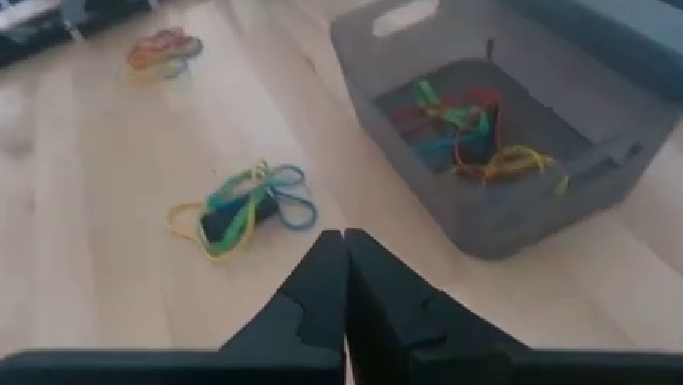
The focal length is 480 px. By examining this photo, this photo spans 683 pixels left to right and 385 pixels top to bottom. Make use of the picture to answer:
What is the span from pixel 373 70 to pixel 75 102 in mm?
333

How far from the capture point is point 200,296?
0.323 meters

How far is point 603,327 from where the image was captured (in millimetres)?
273

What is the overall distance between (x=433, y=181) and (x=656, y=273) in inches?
5.16

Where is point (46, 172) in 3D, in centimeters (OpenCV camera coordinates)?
(-28.0, -1.9, 43.2)

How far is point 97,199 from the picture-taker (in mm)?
399

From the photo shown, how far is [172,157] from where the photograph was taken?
41.6 cm

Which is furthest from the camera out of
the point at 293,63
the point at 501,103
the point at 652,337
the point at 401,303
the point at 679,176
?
the point at 293,63

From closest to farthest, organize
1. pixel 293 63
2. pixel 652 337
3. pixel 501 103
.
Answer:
1. pixel 652 337
2. pixel 501 103
3. pixel 293 63

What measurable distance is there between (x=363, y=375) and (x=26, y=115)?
0.555m

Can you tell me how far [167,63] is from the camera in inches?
20.22

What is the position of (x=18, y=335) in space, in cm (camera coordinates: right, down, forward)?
(-23.2, 10.3, 32.4)

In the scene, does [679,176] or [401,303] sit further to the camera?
[679,176]

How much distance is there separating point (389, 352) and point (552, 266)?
0.257 m

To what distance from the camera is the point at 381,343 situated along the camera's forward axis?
2.97 inches

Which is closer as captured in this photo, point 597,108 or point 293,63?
point 597,108

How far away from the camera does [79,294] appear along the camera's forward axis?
13.31 inches

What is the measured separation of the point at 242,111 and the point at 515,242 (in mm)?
262

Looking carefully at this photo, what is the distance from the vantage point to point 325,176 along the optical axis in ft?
1.223

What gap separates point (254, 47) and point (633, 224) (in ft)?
1.221

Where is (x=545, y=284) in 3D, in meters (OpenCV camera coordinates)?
(0.116, 0.053, 0.293)

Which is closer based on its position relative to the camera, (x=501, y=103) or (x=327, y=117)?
(x=501, y=103)

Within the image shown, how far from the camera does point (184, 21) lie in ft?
1.862
